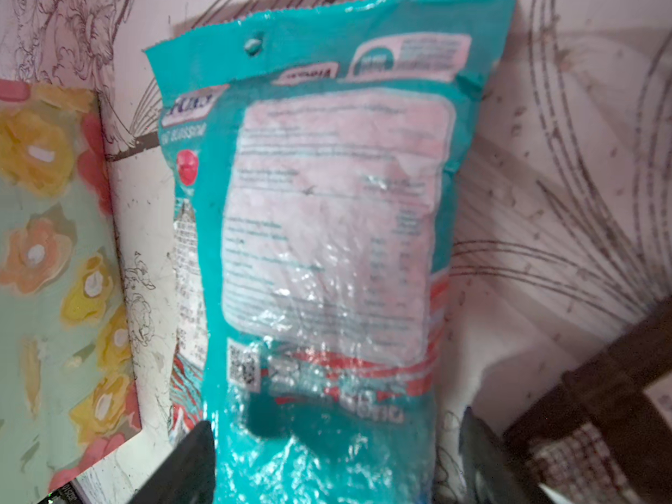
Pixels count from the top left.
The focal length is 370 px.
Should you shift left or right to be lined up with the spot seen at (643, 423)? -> right
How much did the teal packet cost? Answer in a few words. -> Can't tell from the photo.
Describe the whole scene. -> A shiny teal packet with a large pale panel of printed text lies on a white surface decorated with dark line patterns. A flower-patterned item in green, yellow and pink is on the left, and something dark brown with a checked area is at the lower right. Two dark gripper tips show at the bottom of the view.
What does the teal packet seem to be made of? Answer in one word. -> Plastic
